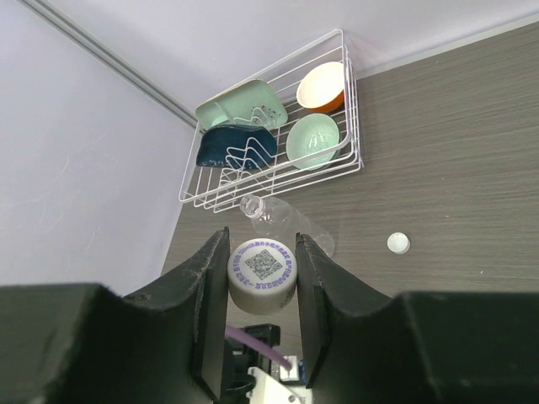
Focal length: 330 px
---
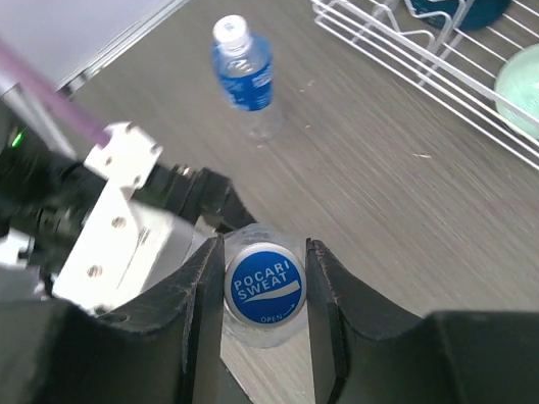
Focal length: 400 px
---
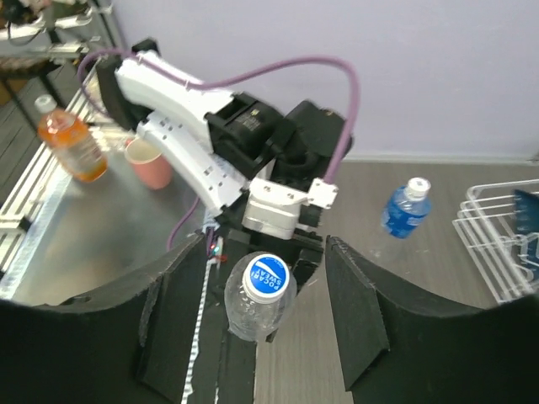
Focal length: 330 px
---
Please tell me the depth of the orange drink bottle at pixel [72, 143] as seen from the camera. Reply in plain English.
It's roughly 679 millimeters from the lens.

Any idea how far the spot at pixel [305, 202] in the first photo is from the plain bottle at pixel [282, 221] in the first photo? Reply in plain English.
Estimated: 197 millimeters.

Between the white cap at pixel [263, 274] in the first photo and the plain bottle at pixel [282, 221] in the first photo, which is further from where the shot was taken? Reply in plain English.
The plain bottle is farther.

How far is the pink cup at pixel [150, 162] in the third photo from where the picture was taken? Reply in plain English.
Looks like 673 millimeters.

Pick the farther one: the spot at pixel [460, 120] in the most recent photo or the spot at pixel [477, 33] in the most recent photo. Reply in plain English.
The spot at pixel [460, 120] in the most recent photo, I'd say.

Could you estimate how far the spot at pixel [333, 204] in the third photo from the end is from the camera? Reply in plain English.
Maybe 619 millimeters.

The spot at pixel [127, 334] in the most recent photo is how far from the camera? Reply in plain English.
Estimated at 65 millimeters.

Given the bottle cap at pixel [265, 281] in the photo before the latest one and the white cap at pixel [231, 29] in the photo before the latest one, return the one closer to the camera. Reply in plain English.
The bottle cap, I think.

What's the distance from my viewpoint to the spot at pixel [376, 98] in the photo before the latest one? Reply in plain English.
That's 552 millimeters.

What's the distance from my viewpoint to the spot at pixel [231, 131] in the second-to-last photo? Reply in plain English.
Approximately 573 millimeters.

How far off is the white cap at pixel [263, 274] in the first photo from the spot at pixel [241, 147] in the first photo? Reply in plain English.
~622 millimeters

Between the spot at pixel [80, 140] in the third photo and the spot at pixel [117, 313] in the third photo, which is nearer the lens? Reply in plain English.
The spot at pixel [117, 313] in the third photo is nearer the lens.

